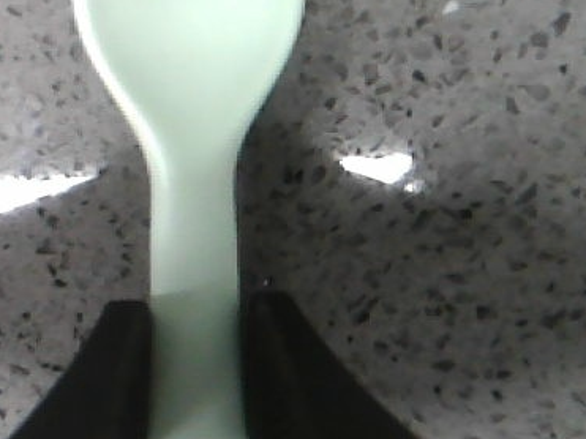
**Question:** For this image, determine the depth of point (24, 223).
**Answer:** Approx. 12.2 centimetres.

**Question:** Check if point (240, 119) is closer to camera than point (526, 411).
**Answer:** Yes.

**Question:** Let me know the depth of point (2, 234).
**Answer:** Approx. 12.3 centimetres.

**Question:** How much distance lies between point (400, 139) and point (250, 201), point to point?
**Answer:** Approx. 2.5 centimetres.

